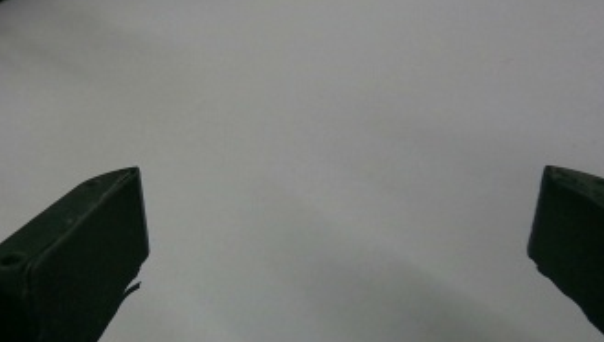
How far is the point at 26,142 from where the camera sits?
0.22 m

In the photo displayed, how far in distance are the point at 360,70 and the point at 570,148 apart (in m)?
0.10

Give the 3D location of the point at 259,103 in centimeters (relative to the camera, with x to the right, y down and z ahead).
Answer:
(-2.2, -3.5, 20.6)

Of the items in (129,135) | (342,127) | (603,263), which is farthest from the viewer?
(129,135)

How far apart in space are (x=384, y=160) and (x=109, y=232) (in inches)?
4.76

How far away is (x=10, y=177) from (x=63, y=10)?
18.2 cm

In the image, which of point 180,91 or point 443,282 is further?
point 180,91

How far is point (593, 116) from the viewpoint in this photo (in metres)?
0.17

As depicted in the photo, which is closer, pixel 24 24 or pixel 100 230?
pixel 100 230

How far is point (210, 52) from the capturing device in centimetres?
24.3

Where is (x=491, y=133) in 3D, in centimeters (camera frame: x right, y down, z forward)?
(8.1, -1.6, 17.0)

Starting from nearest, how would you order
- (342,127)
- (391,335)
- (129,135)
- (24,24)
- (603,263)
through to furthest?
1. (603,263)
2. (391,335)
3. (342,127)
4. (129,135)
5. (24,24)

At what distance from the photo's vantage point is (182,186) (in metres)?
0.18

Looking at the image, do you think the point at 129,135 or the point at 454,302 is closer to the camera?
the point at 454,302

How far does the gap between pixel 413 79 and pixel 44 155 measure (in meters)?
0.19

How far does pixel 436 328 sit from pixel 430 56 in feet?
0.45

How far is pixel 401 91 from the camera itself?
19.5 centimetres

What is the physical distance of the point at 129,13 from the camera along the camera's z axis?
0.29 meters

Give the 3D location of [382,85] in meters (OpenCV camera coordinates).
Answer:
(0.041, -0.043, 0.199)

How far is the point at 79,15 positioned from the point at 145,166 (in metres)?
0.19

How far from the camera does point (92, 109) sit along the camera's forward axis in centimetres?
22.5

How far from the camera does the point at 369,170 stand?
169mm

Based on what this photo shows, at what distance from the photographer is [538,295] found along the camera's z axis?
128 millimetres
